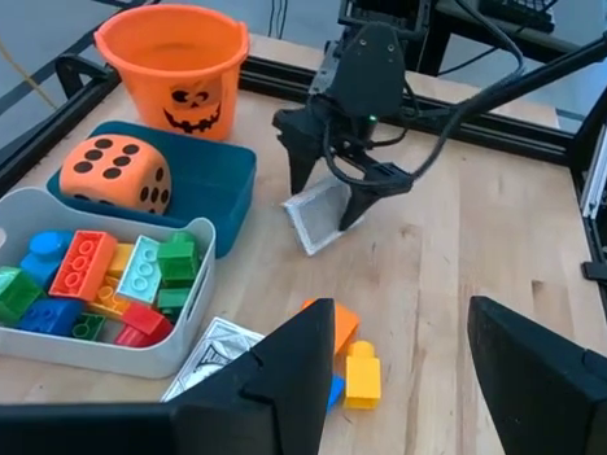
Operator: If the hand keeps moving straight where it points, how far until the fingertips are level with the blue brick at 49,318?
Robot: 207 mm
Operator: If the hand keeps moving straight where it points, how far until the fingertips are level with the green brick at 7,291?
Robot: 208 mm
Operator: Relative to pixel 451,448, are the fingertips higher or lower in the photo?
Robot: higher
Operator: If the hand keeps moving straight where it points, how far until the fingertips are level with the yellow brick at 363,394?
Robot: 202 mm
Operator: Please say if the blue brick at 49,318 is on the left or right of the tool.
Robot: left
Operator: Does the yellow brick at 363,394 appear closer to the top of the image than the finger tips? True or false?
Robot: false
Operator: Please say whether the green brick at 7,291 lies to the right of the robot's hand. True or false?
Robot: false
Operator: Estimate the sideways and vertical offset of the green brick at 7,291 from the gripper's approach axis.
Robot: 301 mm to the left, then 102 mm down
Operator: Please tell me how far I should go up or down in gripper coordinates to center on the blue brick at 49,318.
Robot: 127 mm down
